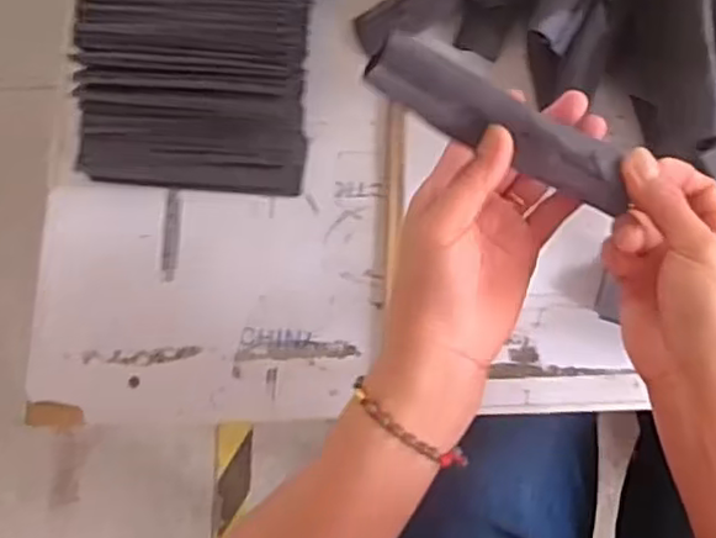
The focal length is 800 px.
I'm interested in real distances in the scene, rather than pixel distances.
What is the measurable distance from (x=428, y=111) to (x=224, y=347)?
265 millimetres

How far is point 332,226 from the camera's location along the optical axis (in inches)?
23.26

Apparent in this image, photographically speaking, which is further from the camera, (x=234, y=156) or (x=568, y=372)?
(x=234, y=156)

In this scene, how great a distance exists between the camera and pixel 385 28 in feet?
1.893

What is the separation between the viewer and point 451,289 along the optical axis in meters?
0.389

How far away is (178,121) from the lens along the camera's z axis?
609mm

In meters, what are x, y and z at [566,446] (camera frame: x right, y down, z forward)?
(0.166, 0.141, 0.628)

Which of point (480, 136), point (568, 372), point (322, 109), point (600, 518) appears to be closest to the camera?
point (480, 136)

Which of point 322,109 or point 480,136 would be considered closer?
point 480,136

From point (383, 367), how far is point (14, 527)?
119.4 cm

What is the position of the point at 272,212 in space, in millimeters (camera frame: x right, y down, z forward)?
(-58, -42, 600)

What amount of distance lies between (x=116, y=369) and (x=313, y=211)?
17.1 cm

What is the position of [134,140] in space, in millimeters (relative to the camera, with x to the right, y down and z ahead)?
(-155, -94, 612)

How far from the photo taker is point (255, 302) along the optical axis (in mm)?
594

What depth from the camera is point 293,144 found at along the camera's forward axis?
597mm

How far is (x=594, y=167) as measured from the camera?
15.38 inches

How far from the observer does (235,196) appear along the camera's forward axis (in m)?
0.609

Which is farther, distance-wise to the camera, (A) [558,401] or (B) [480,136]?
(A) [558,401]

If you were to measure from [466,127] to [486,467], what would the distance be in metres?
0.304

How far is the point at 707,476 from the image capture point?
1.200 feet

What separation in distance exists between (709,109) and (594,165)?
0.132 metres

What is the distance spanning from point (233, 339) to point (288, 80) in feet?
0.612

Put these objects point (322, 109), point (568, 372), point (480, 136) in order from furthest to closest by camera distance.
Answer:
point (322, 109) → point (568, 372) → point (480, 136)
